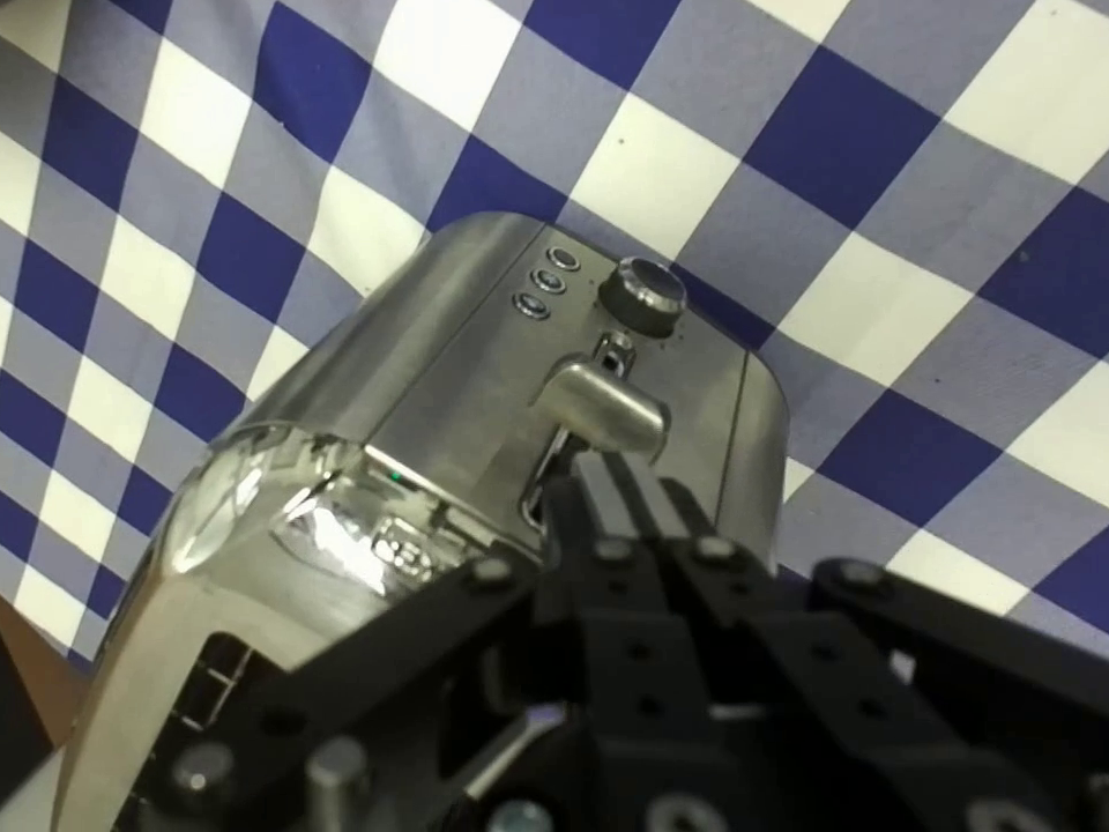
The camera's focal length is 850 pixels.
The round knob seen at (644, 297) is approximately 2.5 cm in width.
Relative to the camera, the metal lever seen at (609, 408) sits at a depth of 22.4 cm.
